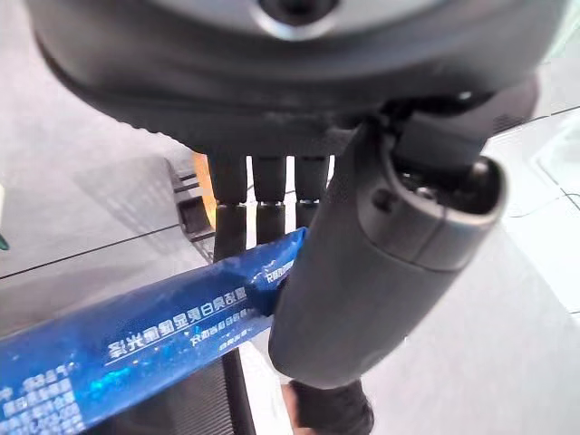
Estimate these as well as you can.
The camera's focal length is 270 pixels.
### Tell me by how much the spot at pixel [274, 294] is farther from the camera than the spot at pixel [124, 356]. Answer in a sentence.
In this image, the spot at pixel [274, 294] is behind the spot at pixel [124, 356] by roughly 1.0 in.

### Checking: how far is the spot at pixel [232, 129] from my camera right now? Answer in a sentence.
The spot at pixel [232, 129] sits 2.5 in from the camera.

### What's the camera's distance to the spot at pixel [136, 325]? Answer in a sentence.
Relative to the camera, the spot at pixel [136, 325] sits at a depth of 3.3 in.

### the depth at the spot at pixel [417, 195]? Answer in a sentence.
Measured from the camera, the spot at pixel [417, 195] is 2.0 in away.

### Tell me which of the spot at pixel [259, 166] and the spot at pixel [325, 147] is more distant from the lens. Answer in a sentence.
Looking at the spot at pixel [259, 166] and the spot at pixel [325, 147], the one further back is the spot at pixel [259, 166].

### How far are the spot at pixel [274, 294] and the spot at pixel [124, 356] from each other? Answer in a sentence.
The segment joining the spot at pixel [274, 294] and the spot at pixel [124, 356] has a length of 2.0 in.

